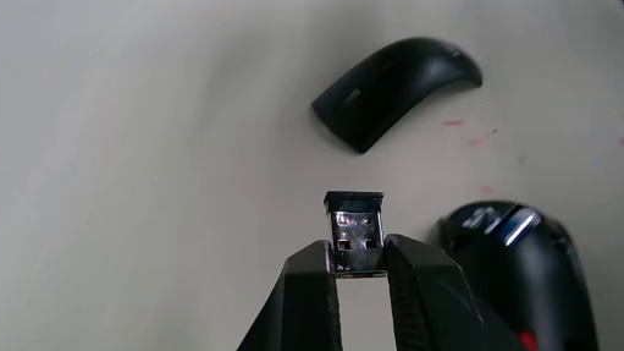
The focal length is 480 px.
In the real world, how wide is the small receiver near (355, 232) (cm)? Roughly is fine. roughly 1 cm
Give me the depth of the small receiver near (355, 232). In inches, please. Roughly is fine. roughly 4 in
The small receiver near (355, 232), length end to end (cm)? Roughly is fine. roughly 2 cm
